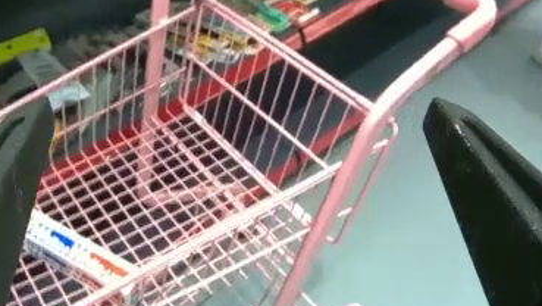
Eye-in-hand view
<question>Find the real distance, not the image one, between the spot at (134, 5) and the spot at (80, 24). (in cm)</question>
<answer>Roughly 13 cm.</answer>
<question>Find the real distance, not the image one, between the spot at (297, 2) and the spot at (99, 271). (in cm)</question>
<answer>Roughly 84 cm.</answer>
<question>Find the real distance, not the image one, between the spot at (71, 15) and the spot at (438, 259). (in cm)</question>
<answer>Roughly 112 cm.</answer>
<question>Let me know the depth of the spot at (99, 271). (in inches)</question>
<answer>Close to 21 in.</answer>
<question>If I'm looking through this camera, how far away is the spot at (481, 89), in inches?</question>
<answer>About 73 in from the camera.</answer>
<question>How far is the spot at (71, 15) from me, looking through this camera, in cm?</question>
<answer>Its depth is about 95 cm.</answer>
